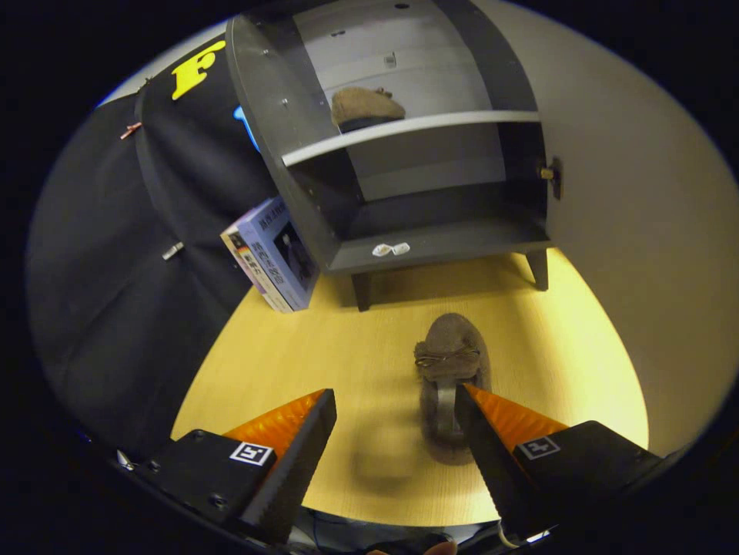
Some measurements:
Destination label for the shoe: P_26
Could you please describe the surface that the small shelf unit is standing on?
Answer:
It is a pale yellow, light wood-look surface with a fine grain.
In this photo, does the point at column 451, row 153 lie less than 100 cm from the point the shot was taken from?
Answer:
yes
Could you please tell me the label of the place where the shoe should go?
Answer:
P_26
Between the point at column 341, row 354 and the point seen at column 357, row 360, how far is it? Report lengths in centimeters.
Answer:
3.6
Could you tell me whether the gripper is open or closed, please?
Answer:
It is open.
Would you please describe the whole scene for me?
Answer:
A dark shelf unit with short legs stands on a light wood-look surface, with a brown shoe on its upper shelf and another brown shoe in front of it. Some boxes or books lean against the unit's left side, near a black cloth with a yellow letter F on it. Two black and orange gripper jaws reach in from the bottom of the view.
